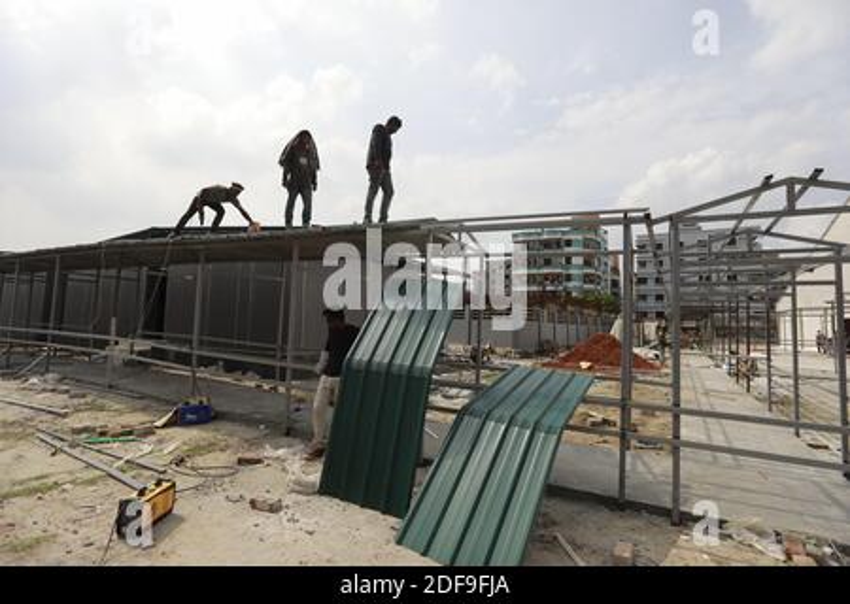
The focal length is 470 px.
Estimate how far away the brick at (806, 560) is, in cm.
373.2
